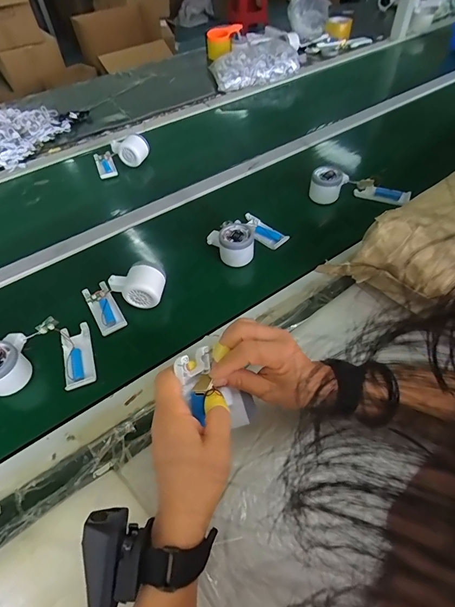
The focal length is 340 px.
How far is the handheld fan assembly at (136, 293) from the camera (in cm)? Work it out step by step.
Edges: (92, 314), (165, 276)
Physical size ≈ 13.0 cm
Size in the image = √((165 − 92)² + (314 − 276)²) = 82 px
Distance = focal length × physical size ÷ size in the image = 340 × 13.0 ÷ 82 = 53.9 cm
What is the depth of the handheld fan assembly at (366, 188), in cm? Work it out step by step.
Edges: (308, 192), (411, 193)
Physical size ≈ 20.4 cm
Size in the image = √((411 − 308)² + (193 − 192)²) = 103 px
Distance = focal length × physical size ÷ size in the image = 340 × 20.4 ÷ 103 = 67.3 cm
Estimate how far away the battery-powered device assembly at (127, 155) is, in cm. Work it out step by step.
Edges: (96, 167), (148, 143)
Physical size ≈ 13.4 cm
Size in the image = √((148 − 96)² + (167 − 143)²) = 57 px
Distance = focal length × physical size ÷ size in the image = 340 × 13.4 ÷ 57 = 79.9 cm
